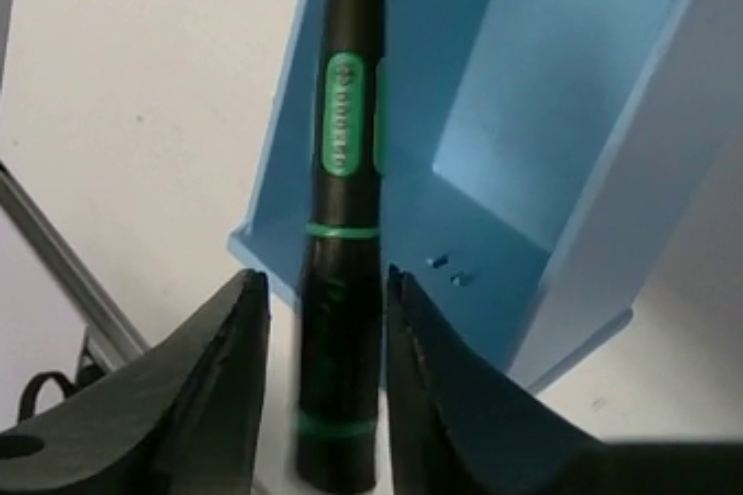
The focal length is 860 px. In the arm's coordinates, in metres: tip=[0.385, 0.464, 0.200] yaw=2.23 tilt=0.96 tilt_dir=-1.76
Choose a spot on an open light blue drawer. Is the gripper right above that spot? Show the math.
Open light blue drawer: pixel (583, 93)
Spot straight below the gripper: (326, 289)
Gap right in the picture ≈ -0.003 m
Gap up in the picture ≈ 0.027 m
Picture right, in the arm's axes = (cos(yaw), sin(yaw)) = (cos(2.23), sin(2.23)) = (-0.612, 0.790)
Picture up, in the arm's axes = (-sin(yaw), cos(yaw)) = (-0.790, -0.612)
Move = gap right × picture right + gap up × picture up = -0.003 × (-0.612, 0.790) + 0.027 × (-0.790, -0.612) = (-0.019, -0.019) m
New position = tip + move = (0.385, 0.464) + (-0.019, -0.019) = (0.366, 0.445) m
Distance to move = √((-0.019)² + (-0.019)²) = 0.027 m
Lined up (within 0.02 m)? 0.027 ≥ 0.02, so no
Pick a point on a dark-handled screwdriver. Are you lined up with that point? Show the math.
Dark-handled screwdriver: pixel (344, 205)
Spot straight below the gripper: (326, 289)
Gap right in the picture ≈ 0.001 m
Gap up in the picture ≈ 0.014 m
Picture right, in the arm's axes = (cos(yaw), sin(yaw)) = (cos(2.23), sin(2.23)) = (-0.612, 0.790)
Picture up, in the arm's axes = (-sin(yaw), cos(yaw)) = (-0.790, -0.612)
Move = gap right × picture right + gap up × picture up = 0.001 × (-0.612, 0.790) + 0.014 × (-0.790, -0.612) = (-0.012, -0.008) m
New position = tip + move = (0.385, 0.464) + (-0.012, -0.008) = (0.373, 0.456) m
Distance to move = √((-0.012)² + (-0.008)²) = 0.014 m
Lined up (within 0.02 m)? 0.014 < 0.02, so yes
